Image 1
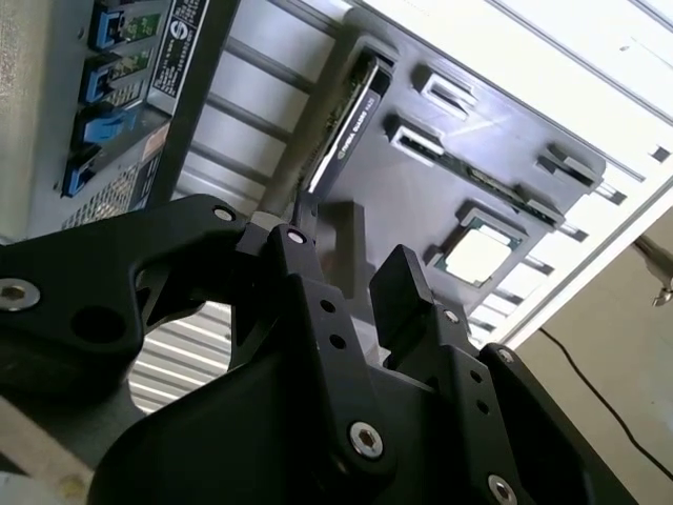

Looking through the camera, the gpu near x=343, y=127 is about 8.7 inches away.
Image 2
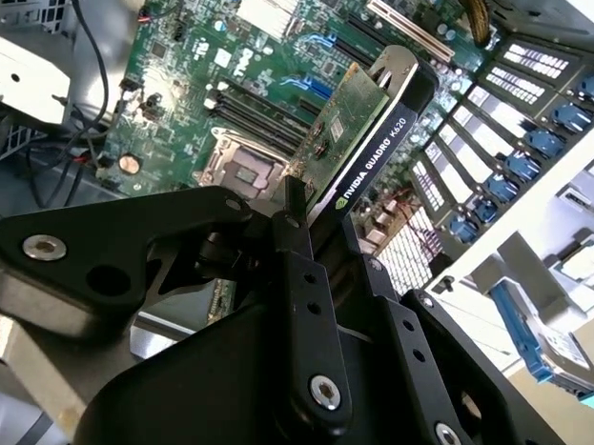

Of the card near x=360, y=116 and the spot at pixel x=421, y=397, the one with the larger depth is the card near x=360, y=116.
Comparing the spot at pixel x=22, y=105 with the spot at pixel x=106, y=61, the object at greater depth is the spot at pixel x=106, y=61.
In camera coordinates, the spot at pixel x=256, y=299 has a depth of 3.8 inches.
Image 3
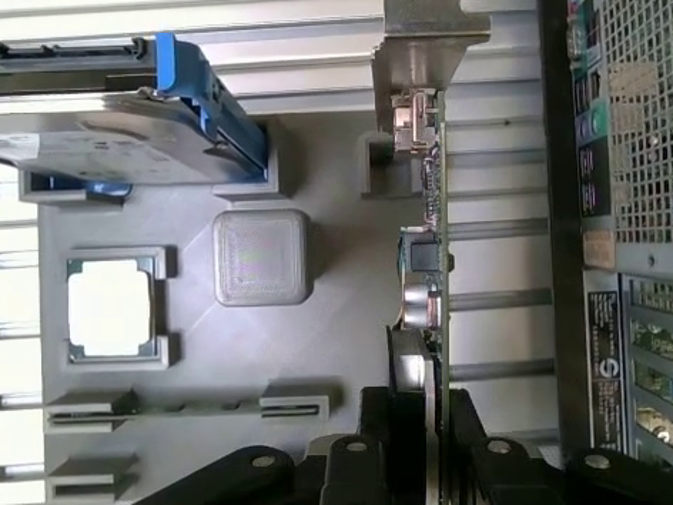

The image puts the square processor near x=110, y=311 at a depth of 11.8 inches.
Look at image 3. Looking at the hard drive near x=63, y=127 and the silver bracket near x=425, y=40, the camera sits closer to the silver bracket.
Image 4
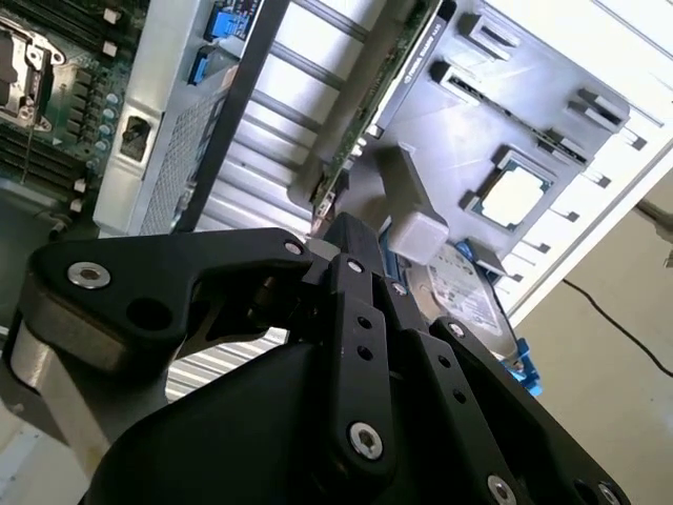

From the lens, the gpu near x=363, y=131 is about 10.8 inches away.
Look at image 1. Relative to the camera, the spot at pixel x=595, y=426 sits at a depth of 74.8 inches.
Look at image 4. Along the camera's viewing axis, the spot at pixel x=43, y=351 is 2.7 inches out.
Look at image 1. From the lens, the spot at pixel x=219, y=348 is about 17.0 inches away.
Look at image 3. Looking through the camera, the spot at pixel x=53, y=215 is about 12.5 inches away.
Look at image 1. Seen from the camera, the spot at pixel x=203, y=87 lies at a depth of 10.6 inches.
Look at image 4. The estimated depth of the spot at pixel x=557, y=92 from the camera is 12.9 inches.
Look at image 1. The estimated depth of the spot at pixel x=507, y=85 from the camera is 11.0 inches.
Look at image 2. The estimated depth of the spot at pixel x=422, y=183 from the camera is 13.8 inches.
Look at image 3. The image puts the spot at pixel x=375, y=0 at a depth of 12.3 inches.
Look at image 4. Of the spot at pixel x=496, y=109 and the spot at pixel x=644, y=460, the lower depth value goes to the spot at pixel x=496, y=109.
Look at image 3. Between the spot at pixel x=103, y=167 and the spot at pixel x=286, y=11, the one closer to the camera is the spot at pixel x=103, y=167.
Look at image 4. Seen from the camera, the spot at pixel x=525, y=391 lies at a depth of 4.0 inches.
